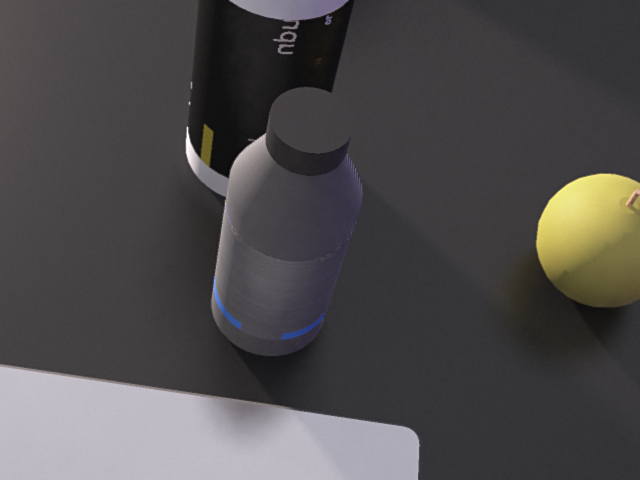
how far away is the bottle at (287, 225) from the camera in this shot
0.396 meters

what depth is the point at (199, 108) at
0.485 meters

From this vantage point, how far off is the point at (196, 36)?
0.462 meters

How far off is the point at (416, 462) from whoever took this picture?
0.444 meters

